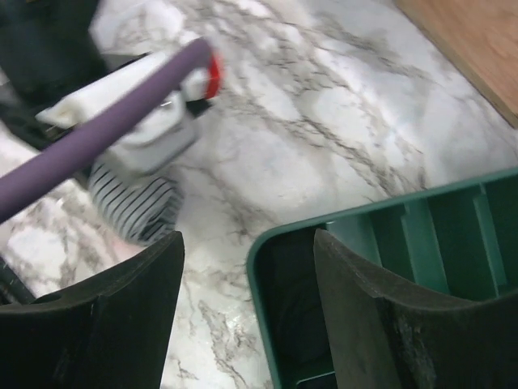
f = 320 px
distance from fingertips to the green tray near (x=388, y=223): 17 cm
